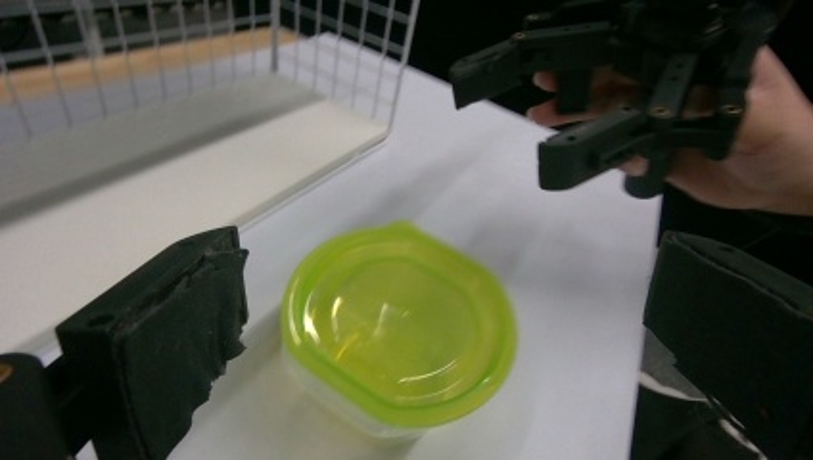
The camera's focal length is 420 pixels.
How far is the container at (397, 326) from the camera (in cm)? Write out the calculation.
Physical size ≈ 9.9 cm
Edge pixels: (300, 266), (492, 397)
Size in pixels = √((492 − 300)² + (397 − 266)²) = 232 px
Distance = focal length × physical size / size in pixels = 420 × 9.9 / 232 = 17.9 cm
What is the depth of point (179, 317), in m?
0.067
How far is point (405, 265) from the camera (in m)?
0.214
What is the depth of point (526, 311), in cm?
28.9
